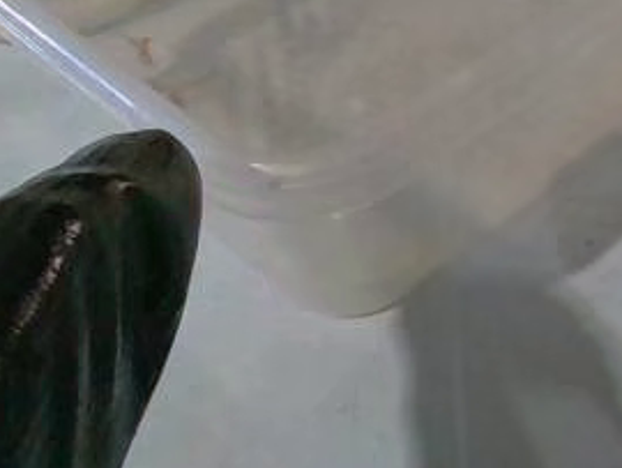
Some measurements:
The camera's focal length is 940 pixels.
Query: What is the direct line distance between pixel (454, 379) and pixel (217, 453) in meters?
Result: About 0.039 m.
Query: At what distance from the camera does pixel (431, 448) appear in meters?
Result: About 0.149 m.
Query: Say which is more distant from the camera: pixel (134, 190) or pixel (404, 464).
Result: Pixel (404, 464).
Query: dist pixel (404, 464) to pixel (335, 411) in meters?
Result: About 0.015 m.
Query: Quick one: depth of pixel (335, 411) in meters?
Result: About 0.155 m.
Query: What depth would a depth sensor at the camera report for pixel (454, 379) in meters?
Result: About 0.158 m.
